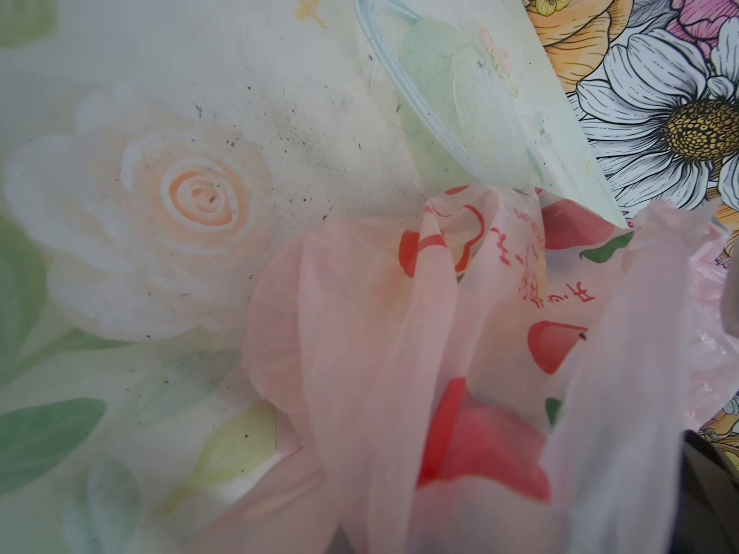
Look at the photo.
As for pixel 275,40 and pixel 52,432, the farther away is pixel 275,40.
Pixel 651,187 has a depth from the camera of 19.6 inches.
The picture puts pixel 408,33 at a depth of 9.6 inches.
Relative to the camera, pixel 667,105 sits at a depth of 15.9 inches.
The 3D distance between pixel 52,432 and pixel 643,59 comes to 24.4 inches.
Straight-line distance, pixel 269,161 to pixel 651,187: 24.9 inches.
